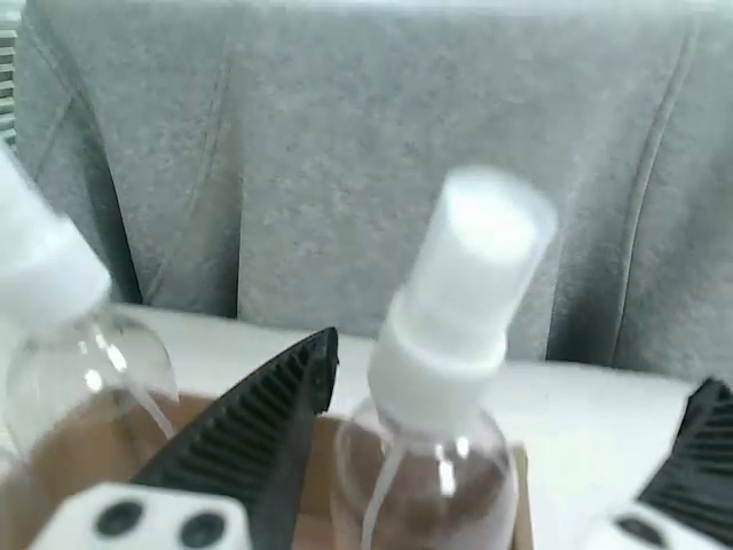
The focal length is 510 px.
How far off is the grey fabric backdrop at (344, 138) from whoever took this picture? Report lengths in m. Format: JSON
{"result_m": 0.248}
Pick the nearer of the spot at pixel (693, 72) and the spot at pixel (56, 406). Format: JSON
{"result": "spot at pixel (56, 406)"}
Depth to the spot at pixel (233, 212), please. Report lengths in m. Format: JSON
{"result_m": 0.302}
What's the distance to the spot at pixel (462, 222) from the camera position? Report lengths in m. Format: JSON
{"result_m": 0.076}
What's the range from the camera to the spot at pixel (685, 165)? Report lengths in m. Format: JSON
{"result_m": 0.239}
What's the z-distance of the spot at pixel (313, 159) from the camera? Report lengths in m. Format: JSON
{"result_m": 0.257}
